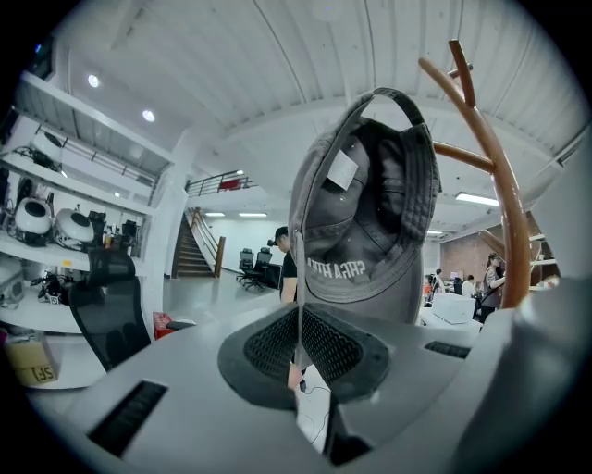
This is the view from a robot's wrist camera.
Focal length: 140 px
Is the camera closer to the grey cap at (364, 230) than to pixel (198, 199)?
yes
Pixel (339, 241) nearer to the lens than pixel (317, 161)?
no
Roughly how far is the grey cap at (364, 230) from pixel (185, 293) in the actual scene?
Around 135.3 inches.
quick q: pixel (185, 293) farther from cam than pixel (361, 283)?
yes
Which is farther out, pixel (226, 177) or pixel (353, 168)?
Pixel (226, 177) is deeper.
